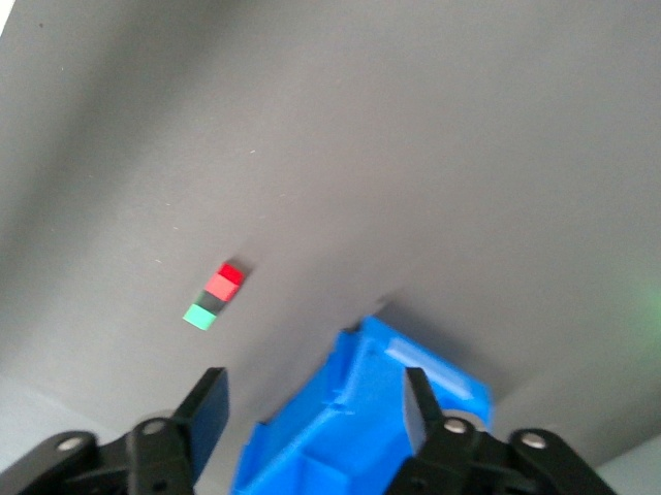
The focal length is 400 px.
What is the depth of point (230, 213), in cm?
56.0
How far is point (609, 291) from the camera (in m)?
0.61
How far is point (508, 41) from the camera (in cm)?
45.9
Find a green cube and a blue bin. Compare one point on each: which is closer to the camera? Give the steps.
Green cube: pixel (198, 317), depth ≈ 62.6 cm
Blue bin: pixel (336, 440), depth ≈ 76.2 cm
Depths: 62.6 < 76.2
Closer: green cube
